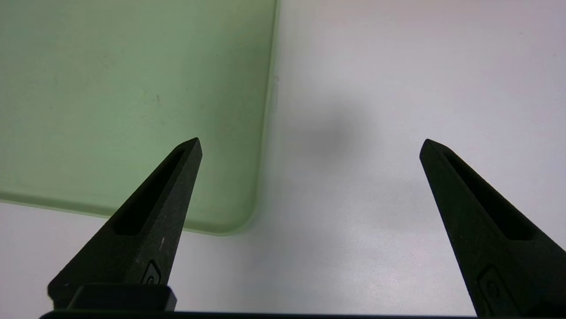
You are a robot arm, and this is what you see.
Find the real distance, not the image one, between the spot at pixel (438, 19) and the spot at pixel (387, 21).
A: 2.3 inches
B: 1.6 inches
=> B
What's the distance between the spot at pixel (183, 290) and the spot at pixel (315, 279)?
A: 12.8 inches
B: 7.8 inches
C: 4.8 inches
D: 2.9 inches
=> C
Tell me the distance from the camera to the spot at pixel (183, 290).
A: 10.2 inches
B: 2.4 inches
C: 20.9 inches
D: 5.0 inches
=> A
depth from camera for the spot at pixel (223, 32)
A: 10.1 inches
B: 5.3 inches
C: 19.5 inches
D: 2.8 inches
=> A
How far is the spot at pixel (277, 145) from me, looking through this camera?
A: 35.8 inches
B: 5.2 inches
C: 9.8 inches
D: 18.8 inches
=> C
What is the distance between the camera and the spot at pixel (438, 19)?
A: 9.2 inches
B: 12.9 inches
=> A
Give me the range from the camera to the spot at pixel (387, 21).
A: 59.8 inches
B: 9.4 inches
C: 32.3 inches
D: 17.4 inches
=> B
